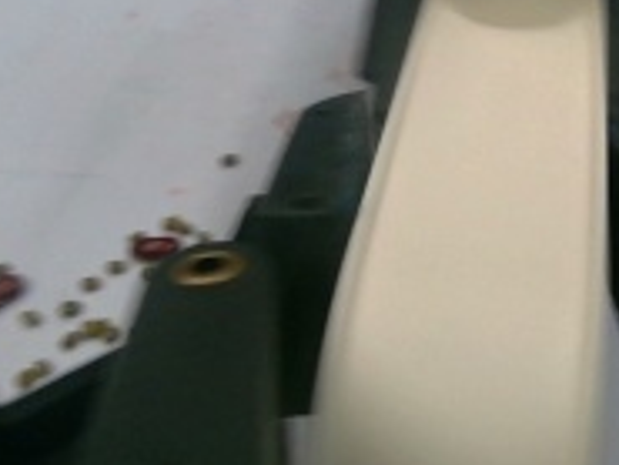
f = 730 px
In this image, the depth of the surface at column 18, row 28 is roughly 13.0 in.
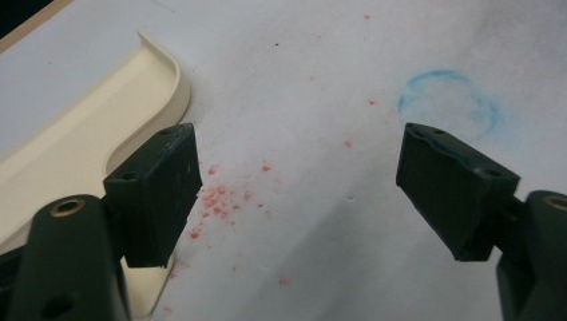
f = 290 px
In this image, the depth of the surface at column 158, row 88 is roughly 8.3 in.
